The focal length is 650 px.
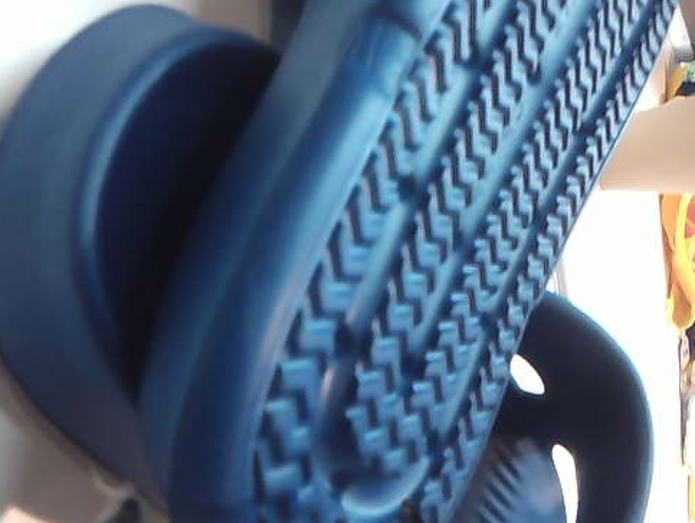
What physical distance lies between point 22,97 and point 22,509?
74mm

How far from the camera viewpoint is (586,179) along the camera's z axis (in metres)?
0.161

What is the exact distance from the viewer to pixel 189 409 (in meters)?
0.086

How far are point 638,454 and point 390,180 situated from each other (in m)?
0.118

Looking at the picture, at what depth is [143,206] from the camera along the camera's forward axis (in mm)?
103

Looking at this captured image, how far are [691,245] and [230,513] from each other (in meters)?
0.723

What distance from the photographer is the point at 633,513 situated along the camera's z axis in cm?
16.8

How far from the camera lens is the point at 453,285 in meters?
0.123

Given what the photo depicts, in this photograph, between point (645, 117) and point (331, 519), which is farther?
point (645, 117)

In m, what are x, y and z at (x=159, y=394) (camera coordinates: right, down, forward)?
(-0.026, 0.018, 0.090)

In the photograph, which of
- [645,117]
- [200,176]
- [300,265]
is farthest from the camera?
[645,117]

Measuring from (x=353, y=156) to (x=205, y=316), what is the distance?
0.031 meters

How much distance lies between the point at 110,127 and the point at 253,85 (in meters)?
0.032

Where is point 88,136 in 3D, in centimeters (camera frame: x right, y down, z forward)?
(-3.9, -1.9, 9.9)

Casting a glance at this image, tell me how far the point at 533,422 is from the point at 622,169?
317mm

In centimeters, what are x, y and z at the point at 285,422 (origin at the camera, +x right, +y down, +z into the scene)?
(-0.9, 2.3, 9.2)

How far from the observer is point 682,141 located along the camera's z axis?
43.5cm

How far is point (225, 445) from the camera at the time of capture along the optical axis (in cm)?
8.6

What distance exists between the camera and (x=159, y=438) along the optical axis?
8.9cm

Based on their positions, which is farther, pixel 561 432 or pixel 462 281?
pixel 561 432

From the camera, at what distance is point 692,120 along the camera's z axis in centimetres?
43.2

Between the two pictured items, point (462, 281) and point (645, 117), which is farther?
point (645, 117)

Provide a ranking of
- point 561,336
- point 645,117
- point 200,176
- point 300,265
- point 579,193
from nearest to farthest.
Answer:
point 300,265 → point 200,176 → point 579,193 → point 561,336 → point 645,117
